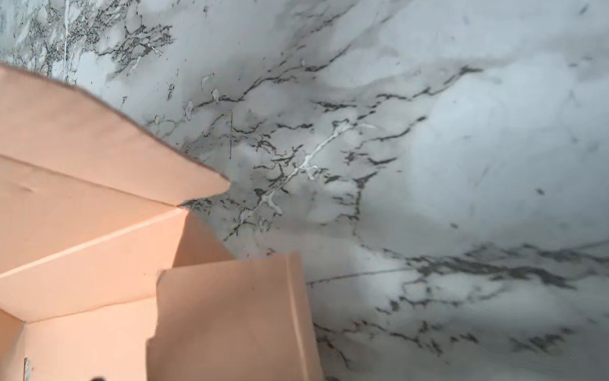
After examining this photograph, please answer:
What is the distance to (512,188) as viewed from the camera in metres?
0.111

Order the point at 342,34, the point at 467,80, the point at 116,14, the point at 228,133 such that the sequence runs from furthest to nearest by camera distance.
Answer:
the point at 116,14, the point at 228,133, the point at 342,34, the point at 467,80

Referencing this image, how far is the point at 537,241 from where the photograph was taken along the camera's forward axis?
0.350ft

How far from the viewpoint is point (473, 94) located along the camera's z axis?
0.119 m

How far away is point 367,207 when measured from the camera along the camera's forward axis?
0.130 meters

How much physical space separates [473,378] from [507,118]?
6.2cm

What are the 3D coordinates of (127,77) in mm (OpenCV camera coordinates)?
(-115, -69, 233)

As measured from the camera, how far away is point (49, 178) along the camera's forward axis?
0.279ft

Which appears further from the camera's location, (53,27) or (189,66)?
(53,27)

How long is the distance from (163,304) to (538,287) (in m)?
0.090

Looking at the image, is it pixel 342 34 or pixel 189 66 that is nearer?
pixel 342 34

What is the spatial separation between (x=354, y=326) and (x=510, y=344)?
0.129ft

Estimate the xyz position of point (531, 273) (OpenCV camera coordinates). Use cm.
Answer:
(5.1, 1.8, 10.6)

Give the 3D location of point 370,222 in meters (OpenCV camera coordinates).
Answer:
(0.019, 0.009, 0.129)

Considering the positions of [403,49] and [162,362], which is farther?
[403,49]

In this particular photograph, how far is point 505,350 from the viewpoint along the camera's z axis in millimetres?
106

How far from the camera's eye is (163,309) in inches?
3.86

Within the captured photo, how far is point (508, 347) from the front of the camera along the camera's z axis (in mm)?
106

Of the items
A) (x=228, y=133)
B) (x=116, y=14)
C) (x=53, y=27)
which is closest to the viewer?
(x=228, y=133)

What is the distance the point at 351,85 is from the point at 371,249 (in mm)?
52

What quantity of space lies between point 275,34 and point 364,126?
0.059m

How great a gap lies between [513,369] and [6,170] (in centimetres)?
12.6

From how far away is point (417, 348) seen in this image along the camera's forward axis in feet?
0.381
